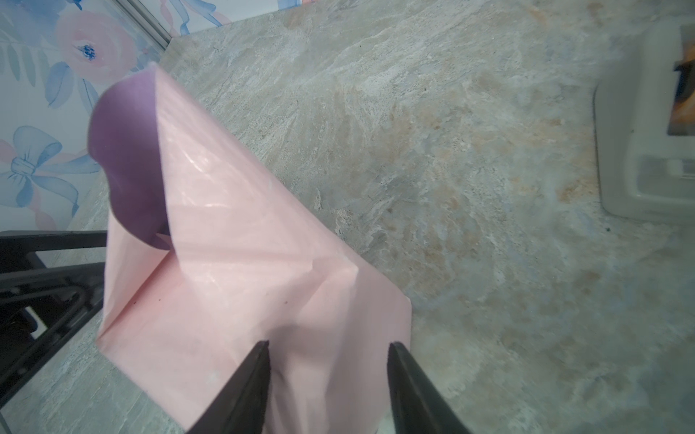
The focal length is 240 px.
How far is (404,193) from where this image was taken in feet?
0.782

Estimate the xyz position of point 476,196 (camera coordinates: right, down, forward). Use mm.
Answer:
(129, -17, 213)

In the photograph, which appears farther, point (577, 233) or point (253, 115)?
point (253, 115)

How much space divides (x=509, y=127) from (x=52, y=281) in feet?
1.071

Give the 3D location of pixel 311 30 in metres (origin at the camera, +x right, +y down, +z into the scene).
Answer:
(-0.027, -0.275, 0.384)

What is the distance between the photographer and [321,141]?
30.0cm

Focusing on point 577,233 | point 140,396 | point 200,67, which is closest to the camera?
point 577,233

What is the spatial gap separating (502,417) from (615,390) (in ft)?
0.215

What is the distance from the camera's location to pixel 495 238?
0.646ft

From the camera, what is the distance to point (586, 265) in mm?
171

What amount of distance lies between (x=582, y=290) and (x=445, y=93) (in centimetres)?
19.9

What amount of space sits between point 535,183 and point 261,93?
0.361m

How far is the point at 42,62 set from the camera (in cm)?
46.0

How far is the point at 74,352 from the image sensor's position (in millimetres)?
341

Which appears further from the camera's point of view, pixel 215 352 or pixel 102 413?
pixel 102 413

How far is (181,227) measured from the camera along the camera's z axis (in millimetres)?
93

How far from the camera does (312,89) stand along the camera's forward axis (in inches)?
13.33
